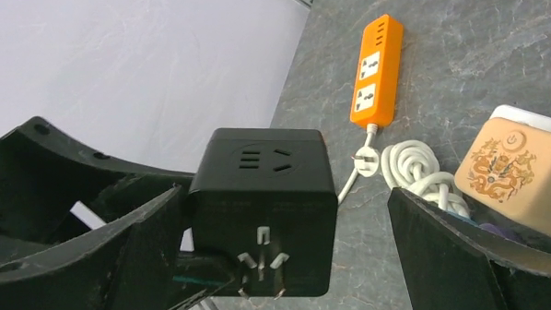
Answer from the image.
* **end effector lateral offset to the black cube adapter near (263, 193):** Left 0.010 meters.
